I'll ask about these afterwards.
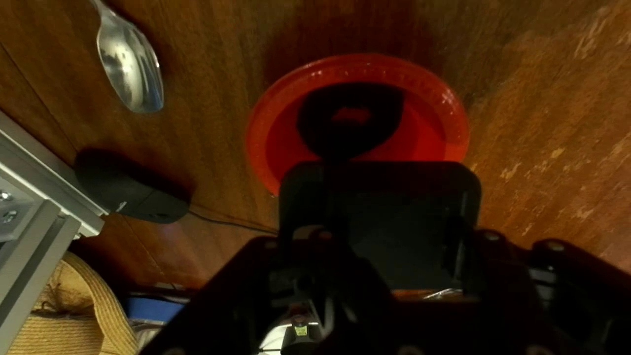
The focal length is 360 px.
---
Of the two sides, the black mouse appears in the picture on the left.
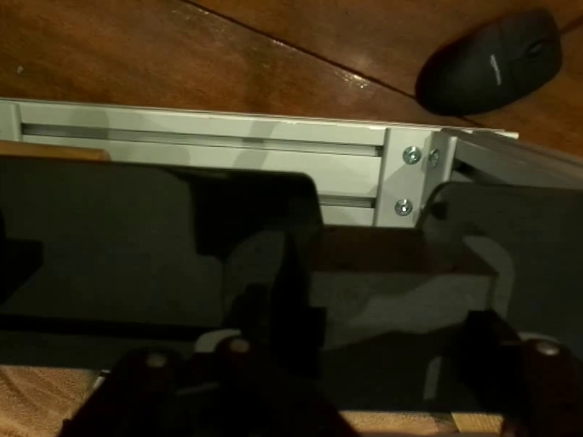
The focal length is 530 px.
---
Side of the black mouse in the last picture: right.
